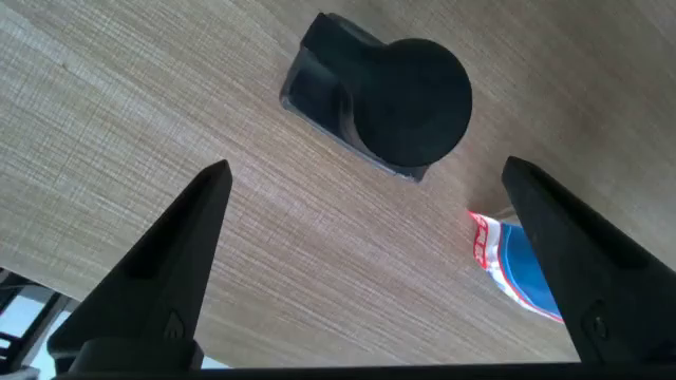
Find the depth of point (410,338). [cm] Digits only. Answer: 28.4
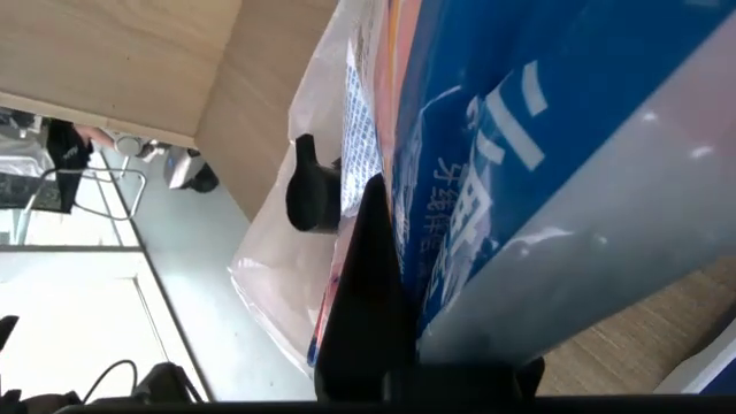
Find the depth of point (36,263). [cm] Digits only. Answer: 219.3
